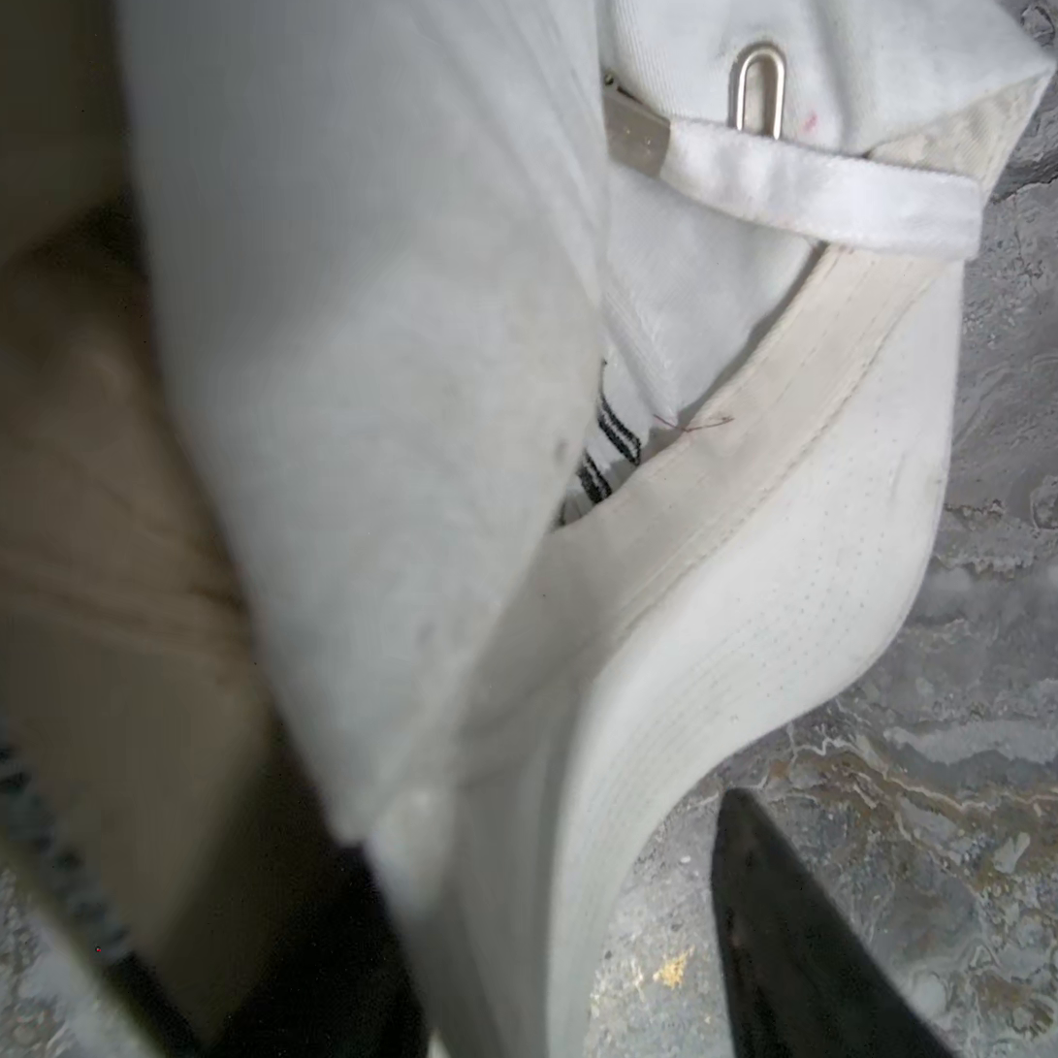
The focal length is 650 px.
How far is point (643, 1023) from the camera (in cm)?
18.1
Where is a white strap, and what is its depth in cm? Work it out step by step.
Pixel: (859, 203)
Edges: (663, 160), (981, 227)
Apparent span = √((981 - 663)² + (227 - 160)²) = 325 px
Actual span ≈ 7.6 cm
Depth = focal length · actual span / apparent span = 650 · 7.6 / 325 = 15.2 cm
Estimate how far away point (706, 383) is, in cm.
16.5
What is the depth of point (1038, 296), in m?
0.250
